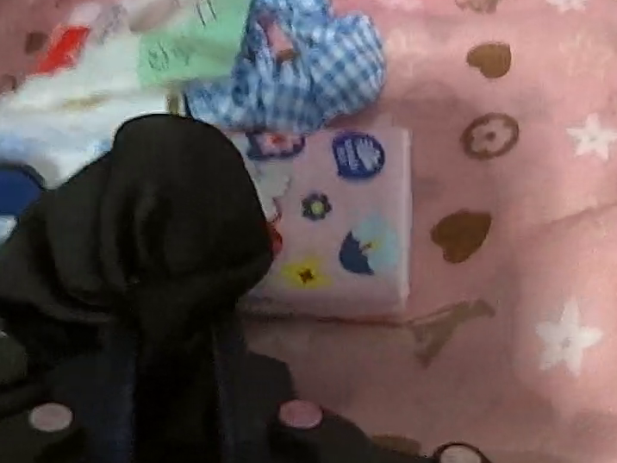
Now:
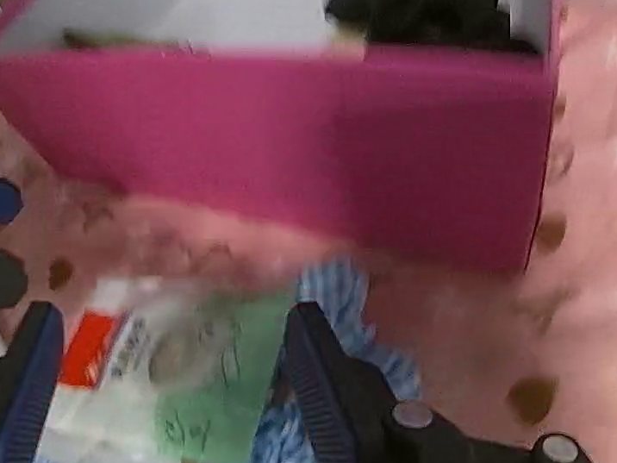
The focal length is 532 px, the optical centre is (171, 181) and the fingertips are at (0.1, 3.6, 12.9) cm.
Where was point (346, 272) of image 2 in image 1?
out of view
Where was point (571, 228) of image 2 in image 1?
out of view
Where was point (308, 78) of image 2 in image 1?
out of view
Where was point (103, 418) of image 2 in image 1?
[84, 78]
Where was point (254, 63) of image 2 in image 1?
out of view
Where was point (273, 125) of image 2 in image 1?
out of view
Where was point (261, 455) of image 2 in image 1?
[243, 91]
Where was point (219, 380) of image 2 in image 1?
[197, 21]
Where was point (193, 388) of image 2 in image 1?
[173, 26]
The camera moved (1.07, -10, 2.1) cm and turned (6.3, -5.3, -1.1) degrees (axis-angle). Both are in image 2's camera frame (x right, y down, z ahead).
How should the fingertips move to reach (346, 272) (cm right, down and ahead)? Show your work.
Same point in image 1: out of view, so can't triangulate
Estimated depth: about 17.3 cm
Right of the camera: about 6.0 cm
Down from the camera: about 3.1 cm
Offset = (right, down, depth) - fingertips = (6.0, 3.1, 17.3) - (0.1, 3.6, 12.9) = (5.9, -0.5, 4.4) cm
Between the fingers? no
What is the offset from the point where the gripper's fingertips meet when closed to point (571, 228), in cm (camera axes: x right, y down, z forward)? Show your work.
Same point in image 1: out of view, so can't triangulate
Estimated depth: about 17.2 cm
Right of the camera: about 16.4 cm
Down from the camera: about 1.9 cm
Offset = (right, down, depth) - fingertips = (16.4, 1.9, 17.2) - (0.1, 3.6, 12.9) = (16.3, -1.7, 4.3) cm
Between the fingers? no
